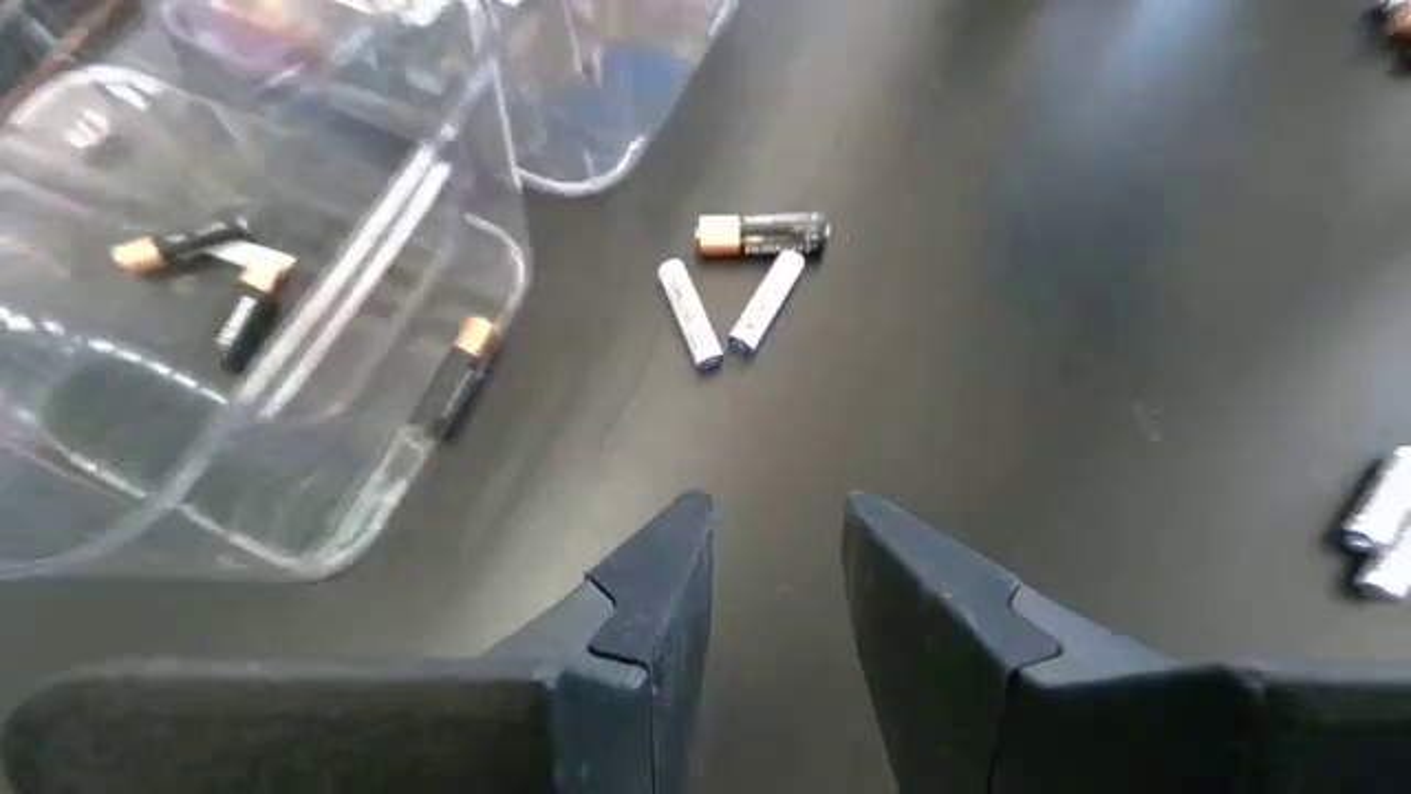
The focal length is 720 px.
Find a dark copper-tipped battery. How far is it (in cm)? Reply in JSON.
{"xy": [733, 234], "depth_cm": 27.0}
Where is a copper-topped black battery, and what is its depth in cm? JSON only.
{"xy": [159, 252], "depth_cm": 27.0}
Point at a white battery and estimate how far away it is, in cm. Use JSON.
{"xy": [761, 309], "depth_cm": 26.3}
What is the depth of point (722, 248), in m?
0.271
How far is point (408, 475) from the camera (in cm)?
24.5
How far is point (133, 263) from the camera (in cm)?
26.9
